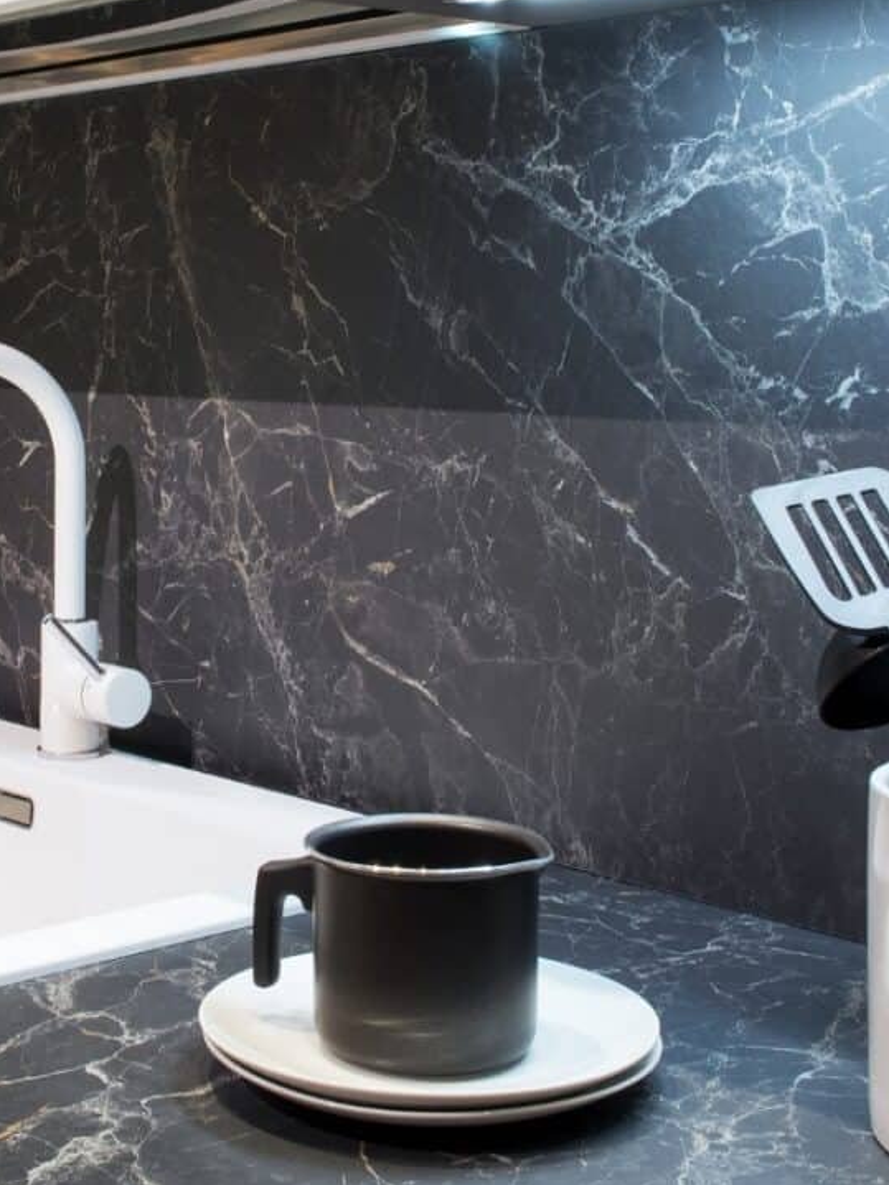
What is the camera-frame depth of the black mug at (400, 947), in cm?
101.2
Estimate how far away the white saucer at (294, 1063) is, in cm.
106.4
